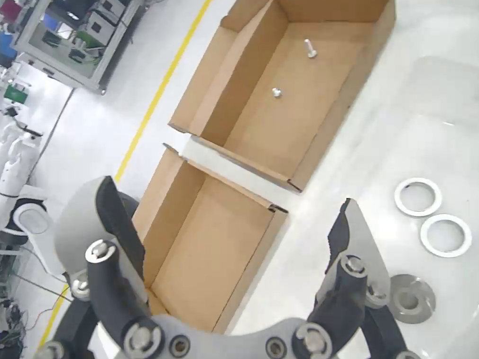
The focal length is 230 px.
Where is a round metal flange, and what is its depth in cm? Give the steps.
Position in the image: (412, 303)
Endpoints: (409, 323), (415, 276)
Size in pixels = sqrt((415 - 409)**2 + (323 - 276)**2) = 47 px
Real size ~ 5.4 cm
Depth = focal length * real size / size in pixels = 230 * 5.4 / 47 = 26.4 cm
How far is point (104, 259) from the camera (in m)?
0.076
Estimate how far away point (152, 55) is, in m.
2.235
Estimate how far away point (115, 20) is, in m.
2.476
